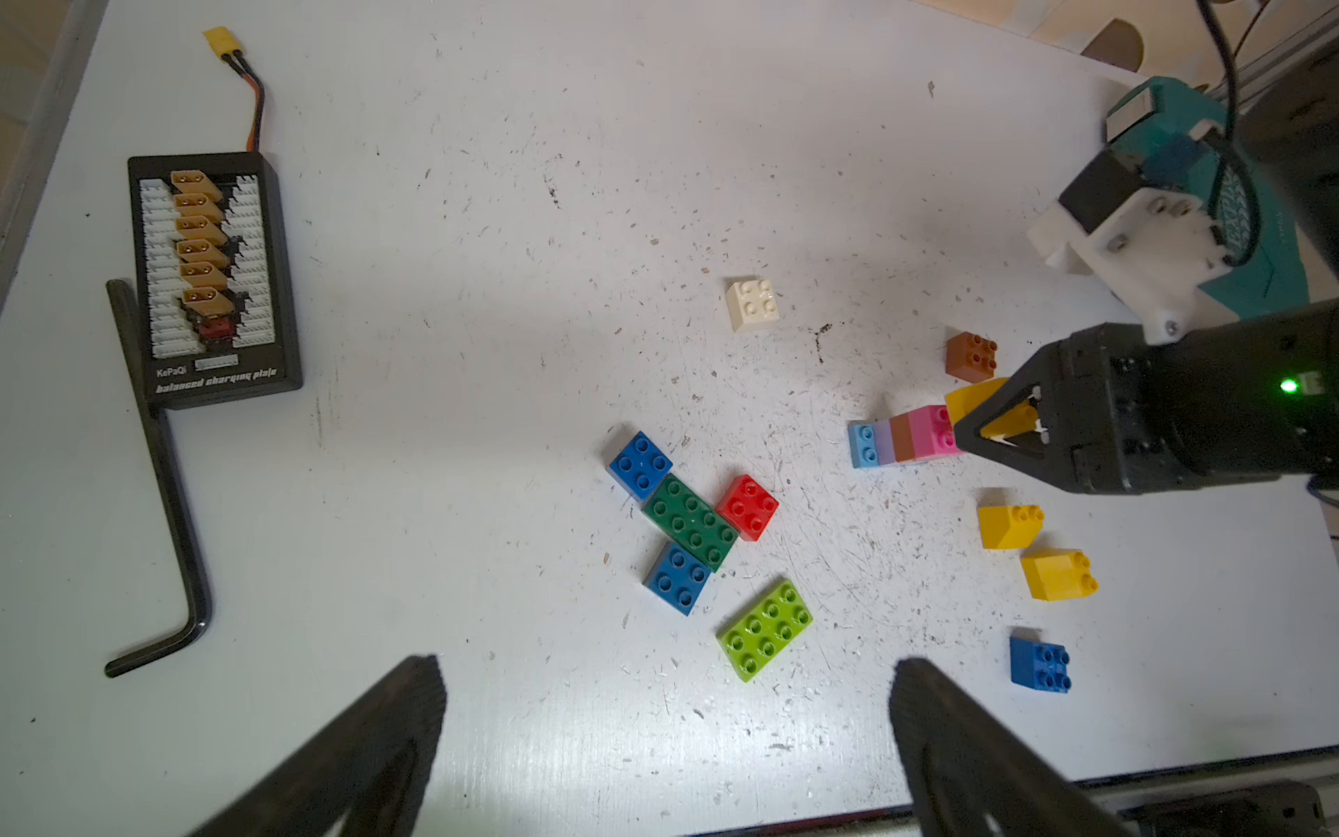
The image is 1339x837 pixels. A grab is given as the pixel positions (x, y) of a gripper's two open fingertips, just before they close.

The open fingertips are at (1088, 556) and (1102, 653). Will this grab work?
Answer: No

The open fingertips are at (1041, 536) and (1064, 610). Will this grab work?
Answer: Yes

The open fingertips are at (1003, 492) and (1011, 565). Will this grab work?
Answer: Yes

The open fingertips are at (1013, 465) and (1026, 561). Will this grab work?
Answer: No

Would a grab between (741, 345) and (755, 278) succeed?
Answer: Yes

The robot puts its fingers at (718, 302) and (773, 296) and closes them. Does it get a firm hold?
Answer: Yes

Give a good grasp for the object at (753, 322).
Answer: [[745, 263], [753, 359]]

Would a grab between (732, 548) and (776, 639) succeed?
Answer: No

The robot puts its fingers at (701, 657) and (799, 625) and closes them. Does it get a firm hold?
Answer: No

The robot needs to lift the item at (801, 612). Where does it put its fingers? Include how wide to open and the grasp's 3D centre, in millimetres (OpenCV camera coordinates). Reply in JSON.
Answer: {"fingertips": [[739, 590], [797, 662]], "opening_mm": 61, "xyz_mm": [70, 134, 321]}

